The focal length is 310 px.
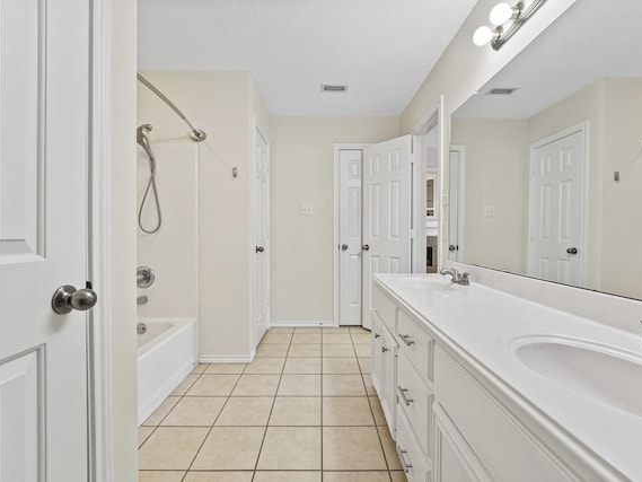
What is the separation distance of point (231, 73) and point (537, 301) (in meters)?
2.66

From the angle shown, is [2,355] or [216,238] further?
[216,238]

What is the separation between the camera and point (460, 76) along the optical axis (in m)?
2.00

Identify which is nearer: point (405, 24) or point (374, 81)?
point (405, 24)

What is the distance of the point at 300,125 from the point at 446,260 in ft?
7.48

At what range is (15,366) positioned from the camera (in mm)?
641

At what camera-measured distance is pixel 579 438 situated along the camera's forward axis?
42 cm

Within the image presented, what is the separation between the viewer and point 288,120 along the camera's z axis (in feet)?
11.7

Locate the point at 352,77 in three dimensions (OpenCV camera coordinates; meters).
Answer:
(0.27, -1.40, 2.68)

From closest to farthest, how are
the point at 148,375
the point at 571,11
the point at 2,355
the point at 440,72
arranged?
the point at 2,355
the point at 571,11
the point at 148,375
the point at 440,72

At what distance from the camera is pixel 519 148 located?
4.56ft

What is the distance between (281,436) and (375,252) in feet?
6.86

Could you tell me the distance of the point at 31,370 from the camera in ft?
2.21

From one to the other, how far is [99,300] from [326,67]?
2.38 metres

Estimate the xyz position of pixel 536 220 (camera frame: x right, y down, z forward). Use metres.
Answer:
(0.89, -0.08, 1.28)

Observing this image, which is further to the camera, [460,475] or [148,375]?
[148,375]

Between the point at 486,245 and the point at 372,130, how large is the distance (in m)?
2.31

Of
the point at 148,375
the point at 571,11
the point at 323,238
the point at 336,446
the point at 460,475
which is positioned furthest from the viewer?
the point at 323,238

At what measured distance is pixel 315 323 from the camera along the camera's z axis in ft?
11.9

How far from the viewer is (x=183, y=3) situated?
186 cm

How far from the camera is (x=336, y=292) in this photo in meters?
3.58

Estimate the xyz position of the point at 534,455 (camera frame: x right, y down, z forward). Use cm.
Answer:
(34, 34, 50)

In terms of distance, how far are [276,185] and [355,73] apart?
1456 mm
